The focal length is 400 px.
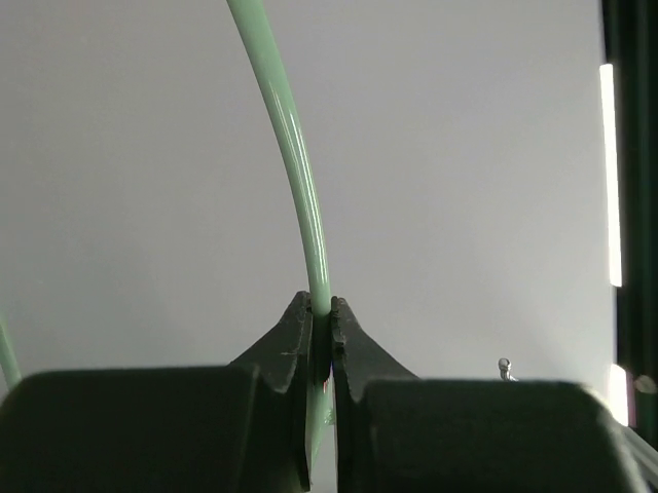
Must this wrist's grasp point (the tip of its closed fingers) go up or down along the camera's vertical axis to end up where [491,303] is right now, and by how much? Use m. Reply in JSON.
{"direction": "down", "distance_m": 0.061}

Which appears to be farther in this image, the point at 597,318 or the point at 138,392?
the point at 597,318

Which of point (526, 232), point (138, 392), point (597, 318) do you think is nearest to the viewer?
point (138, 392)

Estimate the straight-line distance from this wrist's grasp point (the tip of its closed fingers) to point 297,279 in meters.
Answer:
0.417

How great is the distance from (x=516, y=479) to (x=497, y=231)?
0.585 m

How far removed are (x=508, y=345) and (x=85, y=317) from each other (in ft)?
2.046

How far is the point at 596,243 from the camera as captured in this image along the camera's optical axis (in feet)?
1.926

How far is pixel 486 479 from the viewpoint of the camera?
29mm

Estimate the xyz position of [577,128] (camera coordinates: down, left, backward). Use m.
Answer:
(-0.165, -0.335, -0.538)

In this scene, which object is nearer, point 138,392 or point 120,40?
point 138,392

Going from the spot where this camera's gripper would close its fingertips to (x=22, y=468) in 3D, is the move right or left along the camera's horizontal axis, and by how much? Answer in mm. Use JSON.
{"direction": "left", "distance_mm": 21}

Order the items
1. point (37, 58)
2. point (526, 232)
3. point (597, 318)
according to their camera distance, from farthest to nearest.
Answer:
point (597, 318) > point (526, 232) > point (37, 58)

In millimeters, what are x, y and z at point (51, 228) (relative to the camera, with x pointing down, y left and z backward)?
(-28, 359, -511)

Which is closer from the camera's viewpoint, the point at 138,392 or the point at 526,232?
the point at 138,392

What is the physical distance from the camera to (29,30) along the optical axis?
452 mm

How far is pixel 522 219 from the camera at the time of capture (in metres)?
0.566

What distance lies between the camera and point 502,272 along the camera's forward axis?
23.08 inches

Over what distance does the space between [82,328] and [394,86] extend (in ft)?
1.743

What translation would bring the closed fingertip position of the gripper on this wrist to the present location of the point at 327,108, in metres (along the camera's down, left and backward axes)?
(-0.198, 0.002, -0.355)

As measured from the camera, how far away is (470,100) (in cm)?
51.6

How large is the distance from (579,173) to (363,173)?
0.306 m

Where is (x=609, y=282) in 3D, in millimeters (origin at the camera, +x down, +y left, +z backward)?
(50, -428, -608)

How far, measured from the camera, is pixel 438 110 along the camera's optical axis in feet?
1.693

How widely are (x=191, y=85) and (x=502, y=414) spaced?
532 mm

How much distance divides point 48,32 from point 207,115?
7.59 inches

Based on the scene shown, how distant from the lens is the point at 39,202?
502mm

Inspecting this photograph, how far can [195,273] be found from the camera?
54.6 cm
